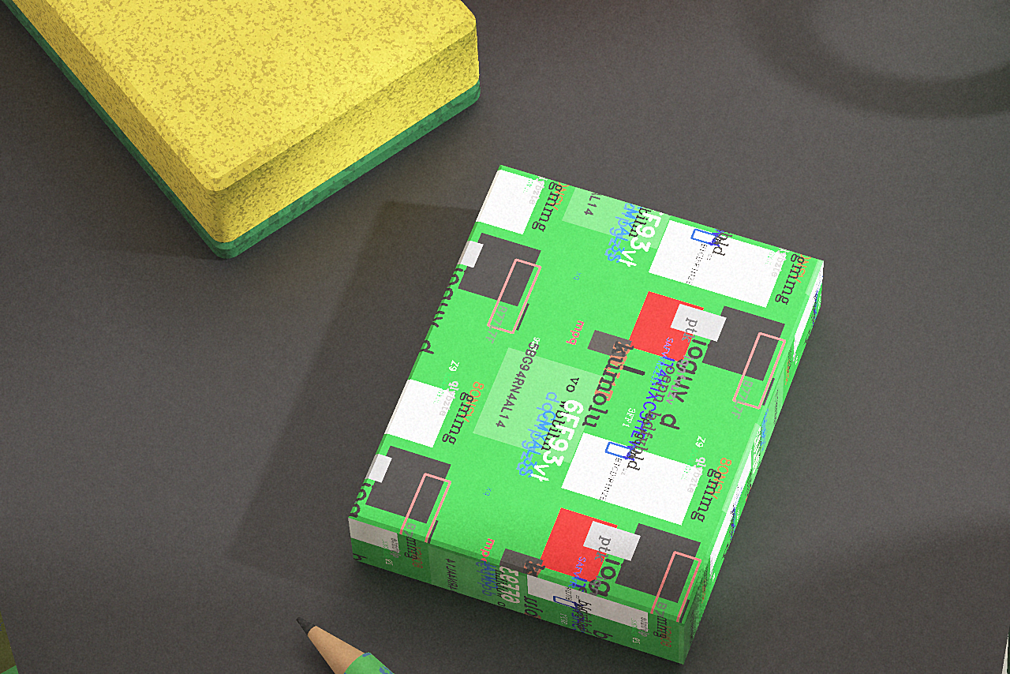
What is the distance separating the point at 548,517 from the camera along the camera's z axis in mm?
925

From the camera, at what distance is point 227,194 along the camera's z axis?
3.148 feet

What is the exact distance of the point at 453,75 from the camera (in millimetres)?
985

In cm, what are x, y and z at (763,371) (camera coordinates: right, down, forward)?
(5.5, 0.7, 94.1)

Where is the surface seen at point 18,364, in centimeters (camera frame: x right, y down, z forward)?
(-10.7, 0.6, 97.1)

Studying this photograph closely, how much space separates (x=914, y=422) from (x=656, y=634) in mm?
80

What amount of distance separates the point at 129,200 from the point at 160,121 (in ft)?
0.108

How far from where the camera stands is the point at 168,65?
38.22 inches

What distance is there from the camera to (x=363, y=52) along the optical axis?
3.186 ft

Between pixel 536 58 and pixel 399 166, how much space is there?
4.2 cm

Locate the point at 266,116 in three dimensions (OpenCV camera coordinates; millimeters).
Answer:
(-52, -48, 964)

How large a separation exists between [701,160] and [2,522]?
6.96 inches

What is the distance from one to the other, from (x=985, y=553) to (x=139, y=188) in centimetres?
20.8

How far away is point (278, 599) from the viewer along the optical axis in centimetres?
94.1

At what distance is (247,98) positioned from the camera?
0.966m

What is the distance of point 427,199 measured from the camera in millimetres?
989

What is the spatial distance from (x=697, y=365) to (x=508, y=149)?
8.2 cm

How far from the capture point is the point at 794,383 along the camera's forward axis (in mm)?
963
